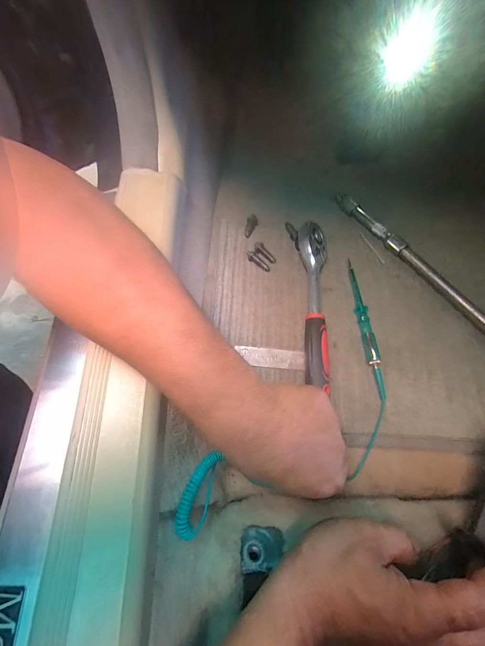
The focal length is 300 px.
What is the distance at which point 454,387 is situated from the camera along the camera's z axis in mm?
337

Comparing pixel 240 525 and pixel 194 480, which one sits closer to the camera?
pixel 194 480

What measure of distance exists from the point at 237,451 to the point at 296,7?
1.272 feet

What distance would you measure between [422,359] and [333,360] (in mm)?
105

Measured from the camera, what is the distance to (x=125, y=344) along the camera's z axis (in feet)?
0.653

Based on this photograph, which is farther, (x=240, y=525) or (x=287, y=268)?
(x=287, y=268)

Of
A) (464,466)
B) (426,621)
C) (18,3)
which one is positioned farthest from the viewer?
(464,466)

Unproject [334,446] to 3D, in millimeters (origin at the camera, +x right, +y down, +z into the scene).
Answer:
(71, 96, 231)

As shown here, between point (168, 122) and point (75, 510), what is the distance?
1.226 feet

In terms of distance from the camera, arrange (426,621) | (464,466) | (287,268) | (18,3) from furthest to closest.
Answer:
1. (287,268)
2. (464,466)
3. (18,3)
4. (426,621)

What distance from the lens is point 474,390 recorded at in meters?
0.334

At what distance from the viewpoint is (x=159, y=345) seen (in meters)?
0.197

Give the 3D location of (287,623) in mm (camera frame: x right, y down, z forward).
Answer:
(28, 190, 187)

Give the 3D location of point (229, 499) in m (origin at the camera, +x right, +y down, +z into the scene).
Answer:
(-0.013, 0.183, 0.307)

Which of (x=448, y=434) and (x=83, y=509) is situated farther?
(x=448, y=434)

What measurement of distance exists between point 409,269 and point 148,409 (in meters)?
0.380

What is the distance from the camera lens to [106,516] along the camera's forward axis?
19.7 centimetres

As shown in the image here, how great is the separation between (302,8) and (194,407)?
1.220 ft

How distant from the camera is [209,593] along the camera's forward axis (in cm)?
25.3

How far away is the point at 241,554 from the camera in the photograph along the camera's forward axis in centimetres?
26.9

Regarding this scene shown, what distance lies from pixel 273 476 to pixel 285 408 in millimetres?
48

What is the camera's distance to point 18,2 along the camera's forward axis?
24.3 cm

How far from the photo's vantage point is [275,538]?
0.907 ft
